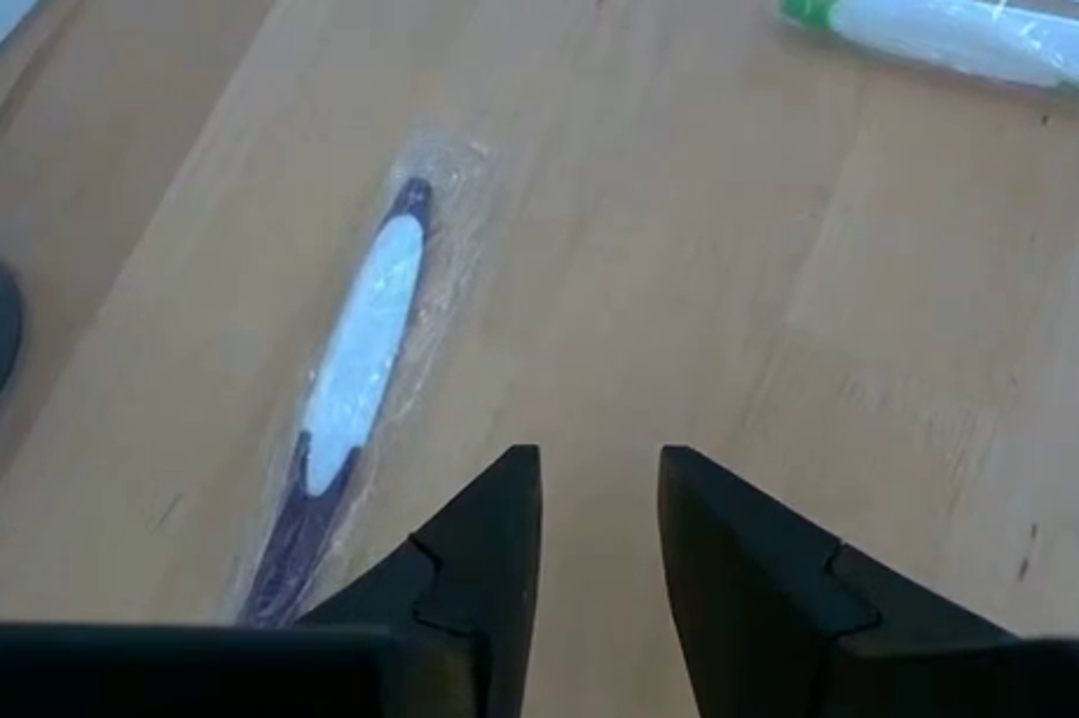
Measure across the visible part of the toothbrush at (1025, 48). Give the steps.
Actual span: about 1.6 cm
Edge pixels: (1019, 82), (1032, 11)
Span in the image = sqrt((1032 - 1019)^2 + (82 - 11)^2) = 72 px
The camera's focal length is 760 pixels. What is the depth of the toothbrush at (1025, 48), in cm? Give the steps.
Distance = focal length * actual span / span in the image = 760 * 1.6 / 72 = 16.9 cm
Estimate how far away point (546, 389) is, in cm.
16.0
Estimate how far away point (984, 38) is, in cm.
16.8
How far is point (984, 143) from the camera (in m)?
0.166
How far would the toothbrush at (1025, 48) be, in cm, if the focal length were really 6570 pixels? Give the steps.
Distance = focal length * actual span / span in the image = 6570 * 1.6 / 72 = 146.0 cm
